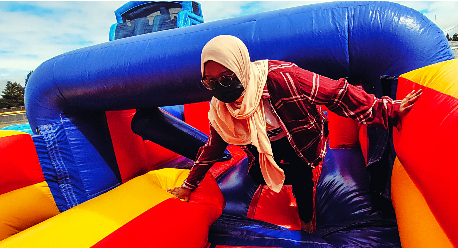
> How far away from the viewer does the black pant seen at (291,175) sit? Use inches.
58.0
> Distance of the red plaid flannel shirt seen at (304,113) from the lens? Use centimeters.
121.9
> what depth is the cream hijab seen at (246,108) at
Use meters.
1.169
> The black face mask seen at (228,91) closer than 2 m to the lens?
Yes
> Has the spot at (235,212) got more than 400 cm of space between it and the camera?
No
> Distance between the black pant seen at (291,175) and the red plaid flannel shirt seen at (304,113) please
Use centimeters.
38.3
